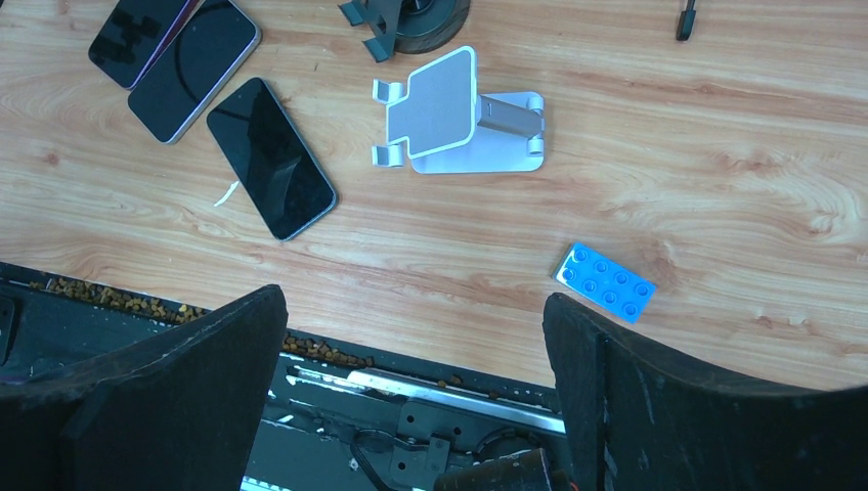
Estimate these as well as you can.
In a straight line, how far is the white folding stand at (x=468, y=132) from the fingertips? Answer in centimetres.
15.9 centimetres
